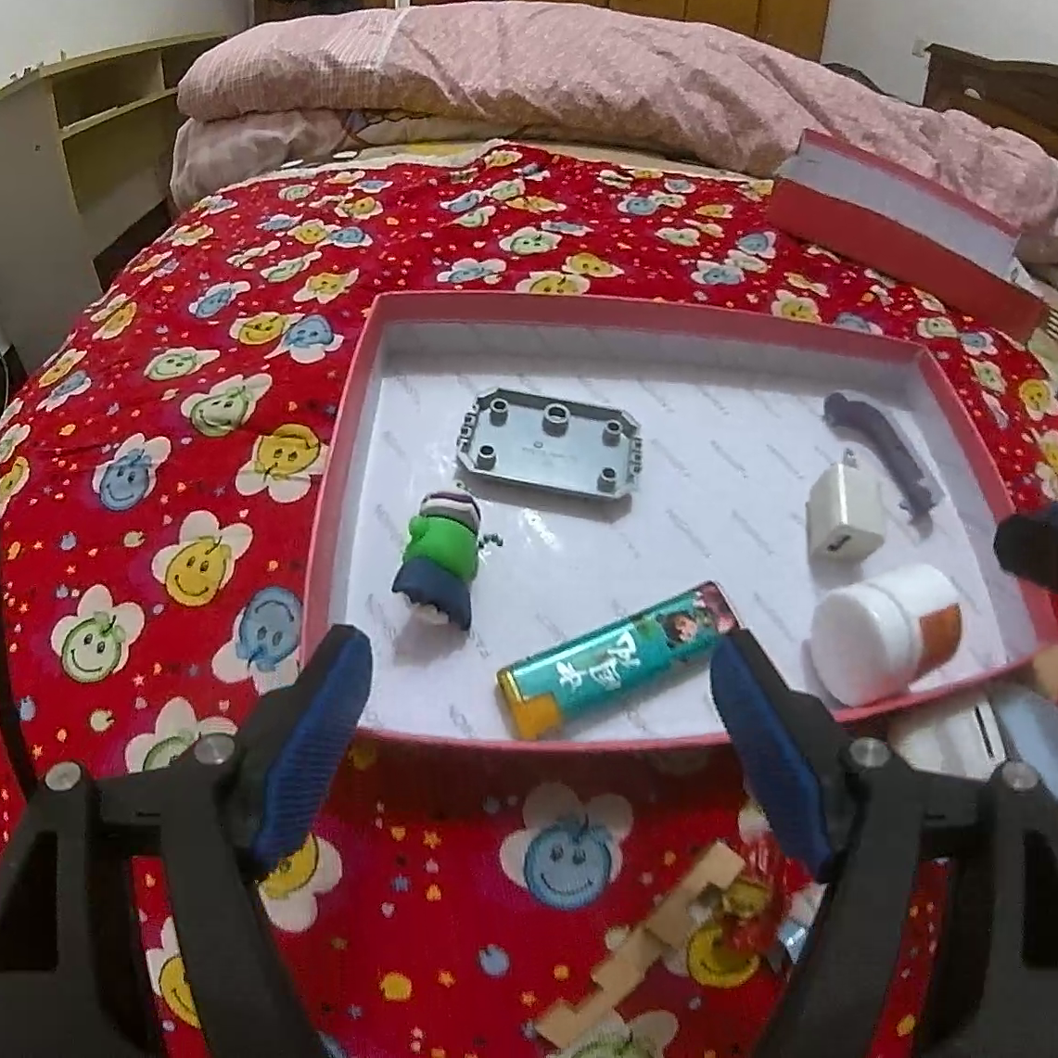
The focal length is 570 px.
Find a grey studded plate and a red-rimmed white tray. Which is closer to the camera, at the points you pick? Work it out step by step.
Grey studded plate: pixel (553, 459), depth ≈ 21.6 cm
Red-rimmed white tray: pixel (339, 501), depth ≈ 17.8 cm
Compare the depths: 17.8 < 21.6
Answer: red-rimmed white tray
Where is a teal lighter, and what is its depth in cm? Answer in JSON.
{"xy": [622, 658], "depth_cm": 16.5}
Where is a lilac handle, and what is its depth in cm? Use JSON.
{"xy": [886, 445], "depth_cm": 23.3}
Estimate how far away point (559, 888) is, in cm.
13.4
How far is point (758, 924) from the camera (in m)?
0.118
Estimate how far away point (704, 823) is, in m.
0.147
